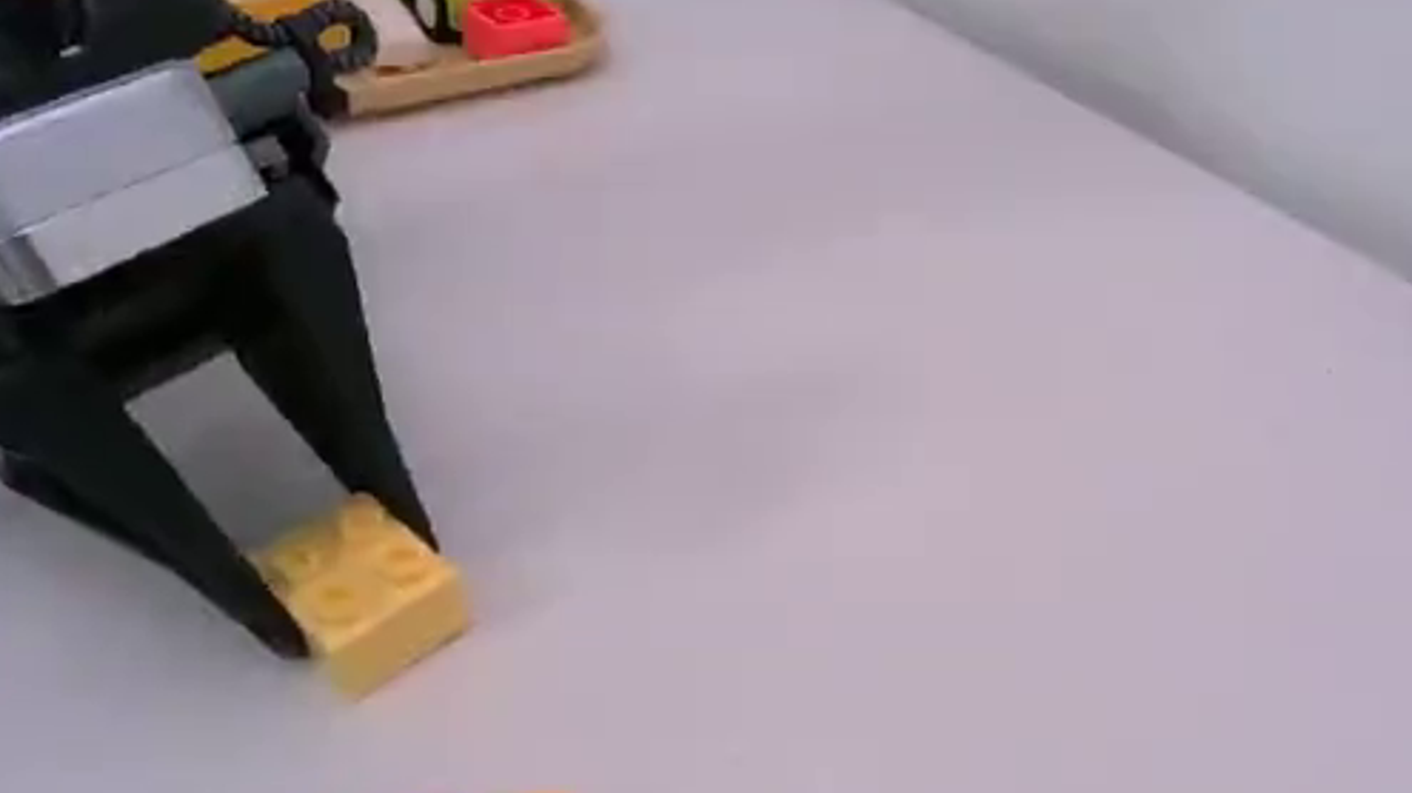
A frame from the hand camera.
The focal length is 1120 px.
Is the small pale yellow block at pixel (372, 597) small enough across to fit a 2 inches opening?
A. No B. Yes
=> B.
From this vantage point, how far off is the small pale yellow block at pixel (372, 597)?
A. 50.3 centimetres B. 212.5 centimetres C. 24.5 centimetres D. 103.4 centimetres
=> C.
